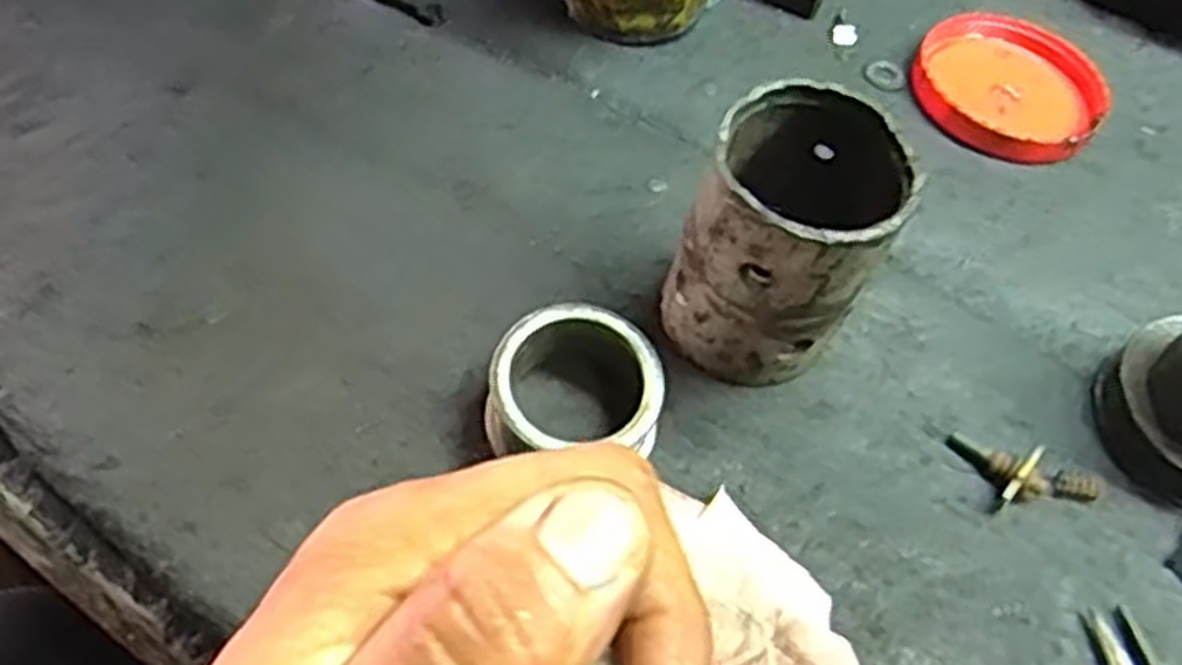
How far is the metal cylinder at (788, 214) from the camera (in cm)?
36.9
